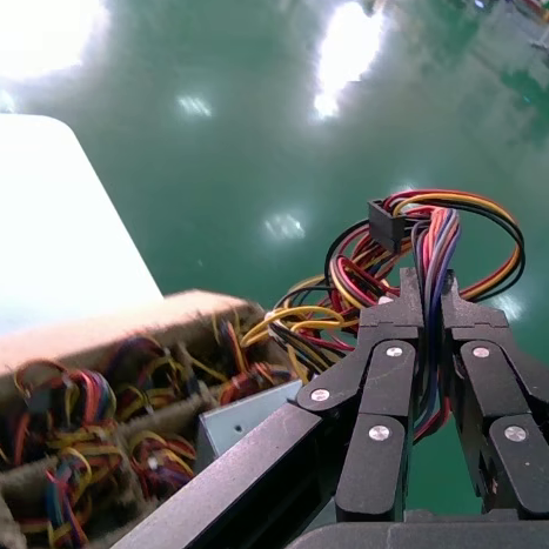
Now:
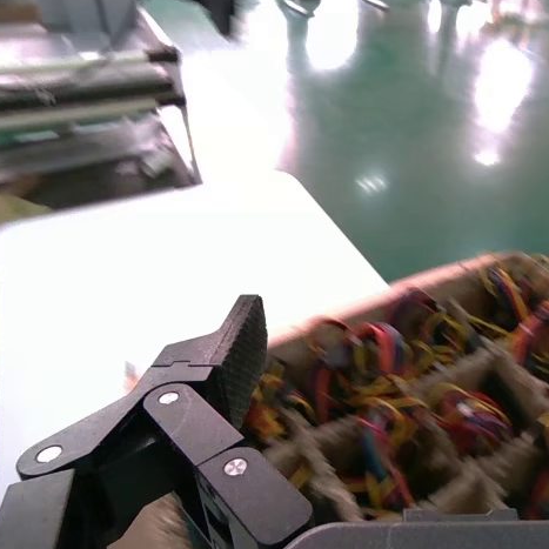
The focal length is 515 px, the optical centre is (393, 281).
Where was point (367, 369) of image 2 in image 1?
[72, 414]
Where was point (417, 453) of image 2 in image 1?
[112, 488]
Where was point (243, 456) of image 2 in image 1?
on the gripper
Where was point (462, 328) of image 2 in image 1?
[184, 370]
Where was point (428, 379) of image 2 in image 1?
[134, 423]
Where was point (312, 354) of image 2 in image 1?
[18, 393]
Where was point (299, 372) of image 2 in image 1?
[4, 408]
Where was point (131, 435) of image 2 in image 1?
on the gripper
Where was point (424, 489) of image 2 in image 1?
[111, 520]
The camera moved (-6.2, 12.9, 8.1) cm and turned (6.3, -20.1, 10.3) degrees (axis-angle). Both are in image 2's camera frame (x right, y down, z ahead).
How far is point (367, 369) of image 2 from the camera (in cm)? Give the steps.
In image 1: (72, 414)
Lens distortion: small
With the camera's turn undone = (72, 414) rotated by (-6.3, 20.1, -10.3) degrees = (307, 491)
Disparity in y = 491 − 369 = 122 px
Pixels from centre = 491 − 281 = 210 px
Depth = (focal length × move down − pixels from centre × move ahead) / disparity = (515 × 12.9 − 210 × 8.1) / 122 = (6643.5 − 1701) / 122 = 4942.5 / 122 = 40.5 cm
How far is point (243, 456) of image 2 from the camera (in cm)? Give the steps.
In image 1: it moves with the camera, so can't triangulate
Depth ≈ 8.3 cm
